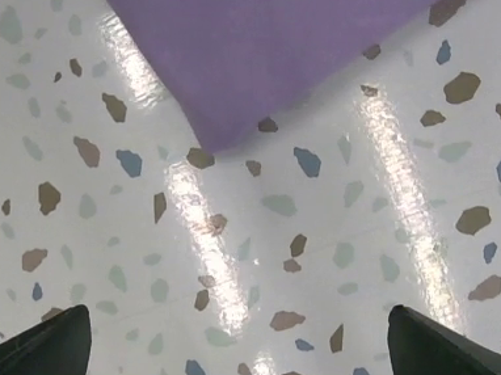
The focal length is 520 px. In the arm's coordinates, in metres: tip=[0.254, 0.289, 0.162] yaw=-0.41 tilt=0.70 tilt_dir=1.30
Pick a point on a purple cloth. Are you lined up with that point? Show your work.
Purple cloth: pixel (241, 19)
Where the gripper would land if lowered straight down: (271, 238)
Error right in the image ~ -0.016 m
Error up in the image ~ 0.117 m
Image right, in the arm's axes = (cos(yaw), sin(yaw)) = (cos(-0.41), sin(-0.41)) = (0.917, -0.399)
Image up, in the arm's axes = (-sin(yaw), cos(yaw)) = (0.399, 0.917)
Move = error right * image right + error up * image up = -0.016 * (0.917, -0.399) + 0.117 * (0.399, 0.917) = (0.032, 0.114) m
Goal = tip + move = (0.254, 0.289) + (0.032, 0.114) = (0.286, 0.403) m
Distance to move = sqrt(0.032**2 + 0.114**2) = 0.118 m
Lined up (within 0.02 m)? 0.118 >= 0.02, so no
